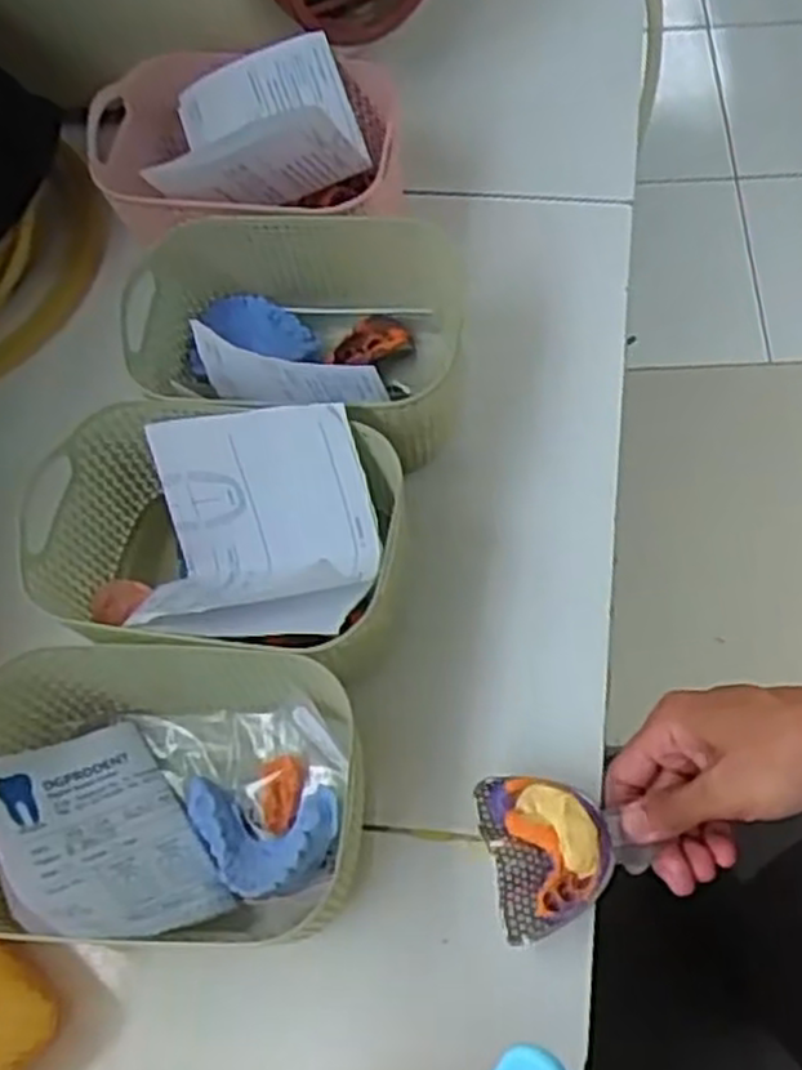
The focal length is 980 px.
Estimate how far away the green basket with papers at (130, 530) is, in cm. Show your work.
Endpoints: (20, 510), (400, 547)
Actual size ≈ 18.5 cm
Apparent size = √((400 − 20)² + (547 − 510)²) = 382 px
Depth = focal length × actual size / apparent size = 980 × 18.5 / 382 = 47.5 cm
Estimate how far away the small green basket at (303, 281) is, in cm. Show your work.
Endpoints: (122, 343), (461, 343)
Actual size ≈ 18.3 cm
Apparent size = 461 − 122 = 339 px
Depth = focal length × actual size / apparent size = 980 × 18.3 / 339 = 52.9 cm
